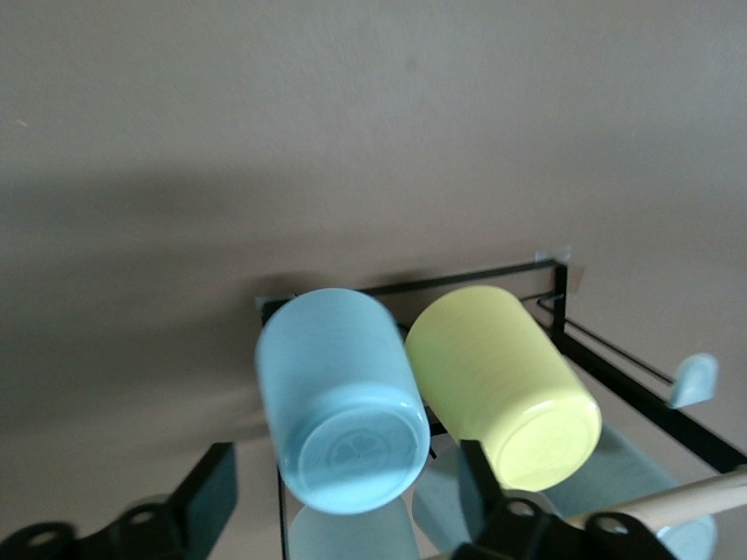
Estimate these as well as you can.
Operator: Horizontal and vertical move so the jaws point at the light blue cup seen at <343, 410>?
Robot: Left by 0.1 inches; up by 0.7 inches.
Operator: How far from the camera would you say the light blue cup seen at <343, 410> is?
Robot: 6.4 inches.
